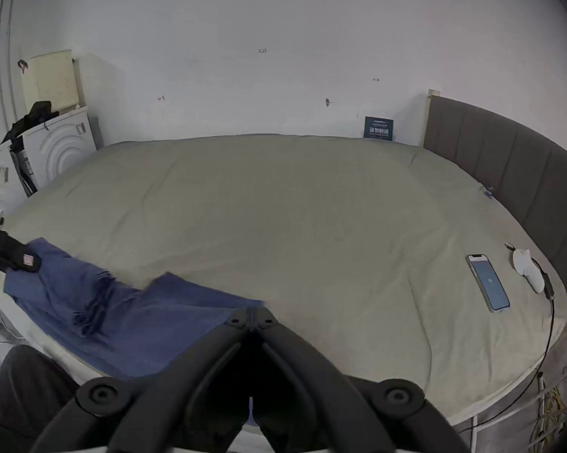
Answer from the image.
Find the depth of point 308,104. Measure in centimetres. About 103.0cm.
What's the z-distance of point 150,67 from the camera, in centimetres? About 86.3cm.
More than 70cm between the camera and point 120,262? No.
